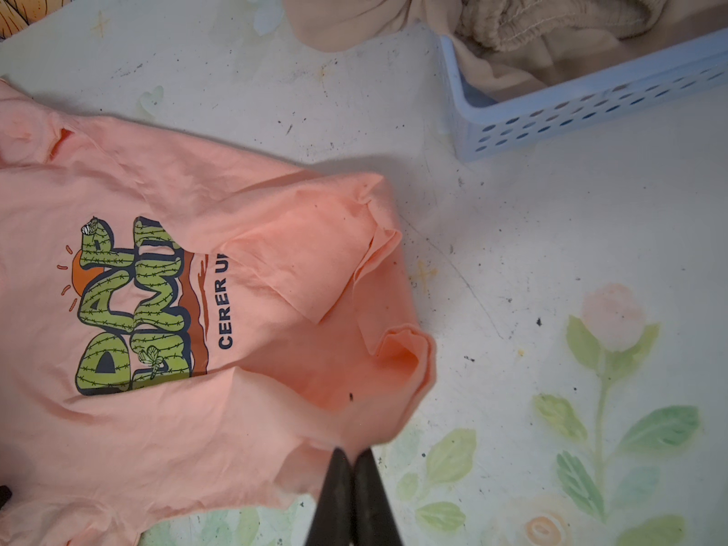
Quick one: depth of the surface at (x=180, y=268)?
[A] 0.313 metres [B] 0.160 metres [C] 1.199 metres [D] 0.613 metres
A
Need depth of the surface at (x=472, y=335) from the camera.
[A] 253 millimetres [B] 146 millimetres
A
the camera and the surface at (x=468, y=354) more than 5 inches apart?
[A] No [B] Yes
B
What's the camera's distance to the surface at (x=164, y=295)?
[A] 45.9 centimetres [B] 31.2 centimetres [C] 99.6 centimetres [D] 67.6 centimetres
B
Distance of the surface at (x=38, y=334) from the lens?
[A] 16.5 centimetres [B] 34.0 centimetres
B
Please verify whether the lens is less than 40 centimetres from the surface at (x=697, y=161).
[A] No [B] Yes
B
